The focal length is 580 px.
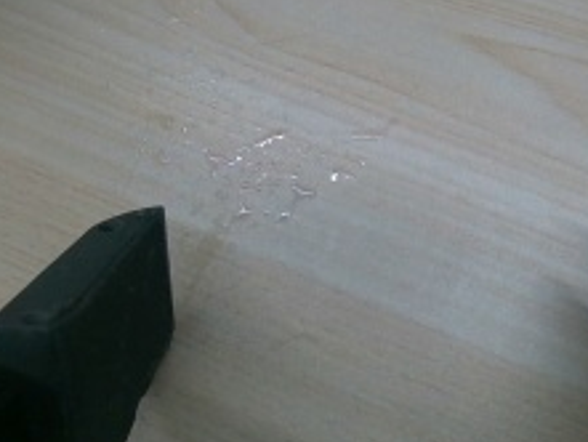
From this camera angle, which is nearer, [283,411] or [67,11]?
[283,411]

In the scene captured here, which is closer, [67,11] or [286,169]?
[286,169]

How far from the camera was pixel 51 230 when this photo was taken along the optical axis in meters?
0.118

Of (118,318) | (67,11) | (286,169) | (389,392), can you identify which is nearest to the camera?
(118,318)

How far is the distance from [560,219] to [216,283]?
68 mm

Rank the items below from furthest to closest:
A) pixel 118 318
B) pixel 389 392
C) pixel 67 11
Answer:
pixel 67 11, pixel 389 392, pixel 118 318

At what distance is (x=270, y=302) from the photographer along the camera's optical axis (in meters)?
0.107

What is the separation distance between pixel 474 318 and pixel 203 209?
2.21 inches

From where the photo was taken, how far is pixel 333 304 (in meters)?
0.106

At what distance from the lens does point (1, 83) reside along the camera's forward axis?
137 mm

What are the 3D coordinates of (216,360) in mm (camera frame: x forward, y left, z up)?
(103, 13, -24)

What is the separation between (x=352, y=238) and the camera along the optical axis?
11.2cm

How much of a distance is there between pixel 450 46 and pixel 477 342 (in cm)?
7.0

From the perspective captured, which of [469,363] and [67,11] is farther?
[67,11]

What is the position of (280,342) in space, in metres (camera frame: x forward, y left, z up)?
(0.104, 0.002, -0.021)

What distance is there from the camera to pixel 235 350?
10.4cm

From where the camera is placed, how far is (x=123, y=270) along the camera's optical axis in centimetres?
7.5

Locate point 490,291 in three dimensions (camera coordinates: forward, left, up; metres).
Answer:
(0.105, -0.036, -0.013)

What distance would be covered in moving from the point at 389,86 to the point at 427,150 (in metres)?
0.019

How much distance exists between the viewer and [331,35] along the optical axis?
13.7 centimetres

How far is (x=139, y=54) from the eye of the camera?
138mm

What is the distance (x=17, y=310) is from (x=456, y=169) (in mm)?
85
